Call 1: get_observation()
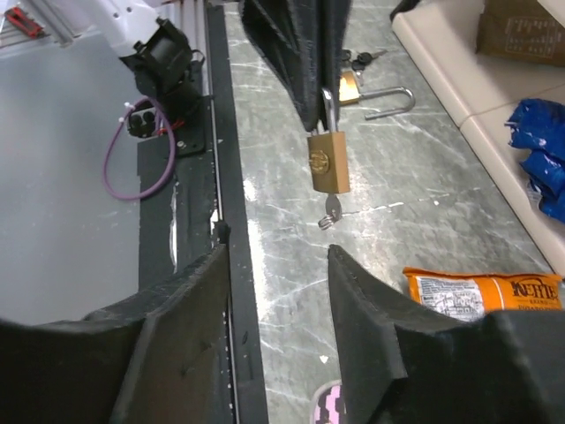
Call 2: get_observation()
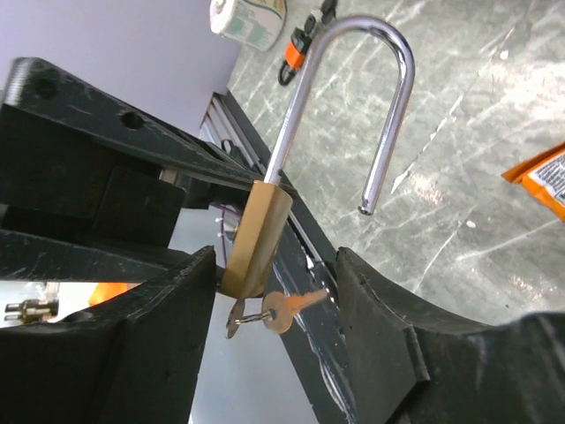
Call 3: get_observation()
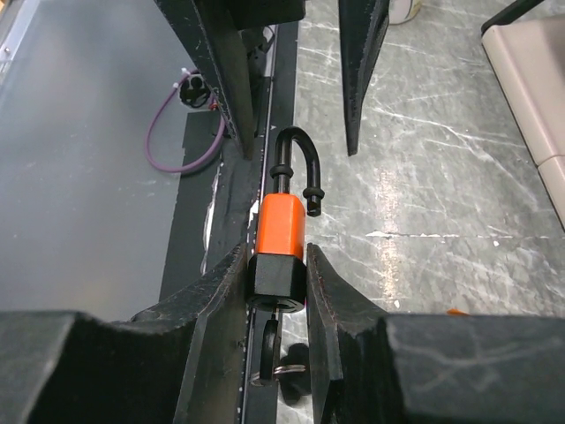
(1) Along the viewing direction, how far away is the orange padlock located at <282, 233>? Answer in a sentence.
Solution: From where the picture was taken, the orange padlock located at <282, 233> is about 13.2 cm away.
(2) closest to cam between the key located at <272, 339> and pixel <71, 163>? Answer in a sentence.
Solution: Between the key located at <272, 339> and pixel <71, 163>, the one closer to the camera is the key located at <272, 339>.
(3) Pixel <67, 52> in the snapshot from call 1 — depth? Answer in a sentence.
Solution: Pixel <67, 52> in the snapshot from call 1 lies at roughly 70.8 cm from the camera.
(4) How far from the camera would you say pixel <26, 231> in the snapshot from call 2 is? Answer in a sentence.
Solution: The camera sees pixel <26, 231> in the snapshot from call 2 at a depth of 15.5 cm.
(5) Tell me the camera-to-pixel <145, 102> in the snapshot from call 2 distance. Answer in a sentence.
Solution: The estimated depth of pixel <145, 102> in the snapshot from call 2 from the camera is 73.7 cm.
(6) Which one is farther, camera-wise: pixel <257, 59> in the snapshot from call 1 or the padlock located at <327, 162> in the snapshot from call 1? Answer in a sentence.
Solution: Seen from the camera, of pixel <257, 59> in the snapshot from call 1 and the padlock located at <327, 162> in the snapshot from call 1 the further one is pixel <257, 59> in the snapshot from call 1.
